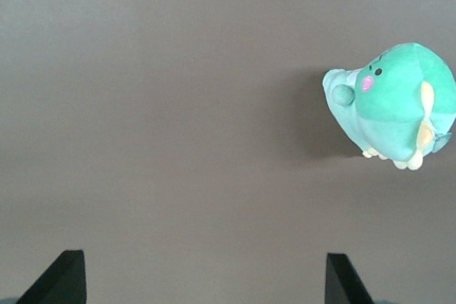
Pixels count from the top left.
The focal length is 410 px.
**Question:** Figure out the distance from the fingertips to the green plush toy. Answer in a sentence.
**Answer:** Measured from the fingertips, the green plush toy is 12 inches away.

